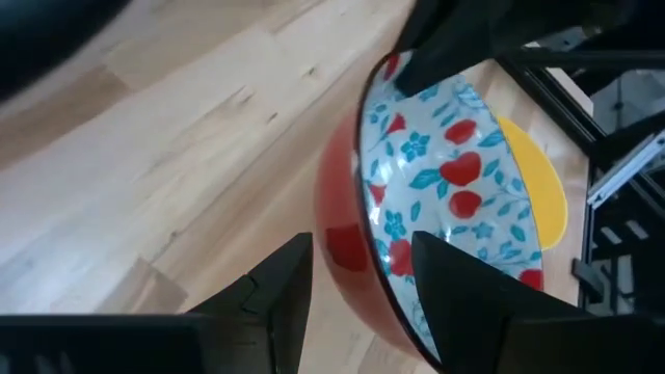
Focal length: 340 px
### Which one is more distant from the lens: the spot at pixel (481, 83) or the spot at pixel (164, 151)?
the spot at pixel (481, 83)

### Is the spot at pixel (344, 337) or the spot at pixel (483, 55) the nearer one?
the spot at pixel (483, 55)

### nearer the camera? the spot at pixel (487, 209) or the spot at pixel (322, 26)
the spot at pixel (487, 209)

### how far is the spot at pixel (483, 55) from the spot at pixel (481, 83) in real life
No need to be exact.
428mm

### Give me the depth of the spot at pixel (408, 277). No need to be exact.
147mm

